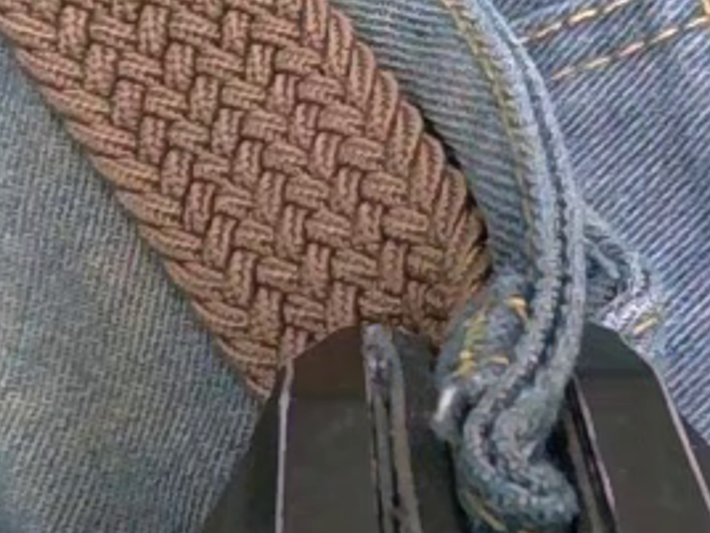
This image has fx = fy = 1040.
**Question:** Which object lies further away from the lens, pixel x=491, y=25 or pixel x=520, y=438?
**Answer:** pixel x=491, y=25

**Question:** Camera distance of pixel x=149, y=250 in centimeters?
**Answer:** 10.8

**Question:** Checking: how far is pixel x=438, y=414 from my camera right now in centimeters?
**Answer:** 7.1

**Question:** Along the viewing direction, how far away is pixel x=292, y=322 in centimeters?
**Answer:** 9.8

**Question:** Which would the camera see as farther away: pixel x=411, y=17 or pixel x=539, y=335?
**Answer:** pixel x=411, y=17

